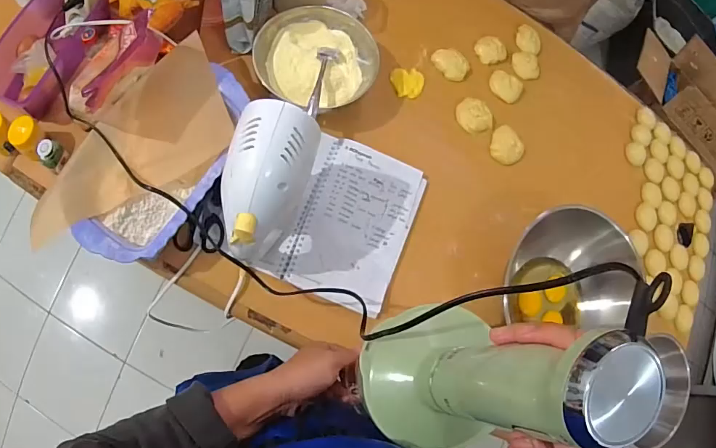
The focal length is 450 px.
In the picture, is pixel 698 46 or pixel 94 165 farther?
pixel 698 46

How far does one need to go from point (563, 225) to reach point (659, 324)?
0.36 metres

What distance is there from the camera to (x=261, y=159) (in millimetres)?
402

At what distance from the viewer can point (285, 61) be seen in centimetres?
59.0

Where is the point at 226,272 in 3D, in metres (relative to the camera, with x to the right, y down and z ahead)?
(-0.166, 0.060, 0.546)

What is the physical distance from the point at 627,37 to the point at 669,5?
1.624 ft

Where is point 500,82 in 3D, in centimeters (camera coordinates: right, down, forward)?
(23.3, -23.7, 68.9)

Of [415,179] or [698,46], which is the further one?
[698,46]

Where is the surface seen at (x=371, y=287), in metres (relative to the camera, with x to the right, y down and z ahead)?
(0.017, 0.082, 0.569)

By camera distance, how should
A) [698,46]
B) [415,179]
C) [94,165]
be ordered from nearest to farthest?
1. [94,165]
2. [415,179]
3. [698,46]

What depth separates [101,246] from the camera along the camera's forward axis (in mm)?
451

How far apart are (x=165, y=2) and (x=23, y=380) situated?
3.871ft

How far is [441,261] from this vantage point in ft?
2.02

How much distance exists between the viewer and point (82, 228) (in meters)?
0.45

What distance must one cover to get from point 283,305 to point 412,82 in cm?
38.3

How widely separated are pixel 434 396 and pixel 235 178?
262 mm

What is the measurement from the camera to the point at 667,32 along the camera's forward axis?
65.55 inches

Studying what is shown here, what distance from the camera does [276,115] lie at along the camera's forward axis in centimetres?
40.4

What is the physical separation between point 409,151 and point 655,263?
1.670 feet

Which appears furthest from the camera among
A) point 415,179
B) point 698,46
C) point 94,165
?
point 698,46

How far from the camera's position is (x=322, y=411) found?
429 millimetres

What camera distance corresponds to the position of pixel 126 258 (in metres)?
0.46
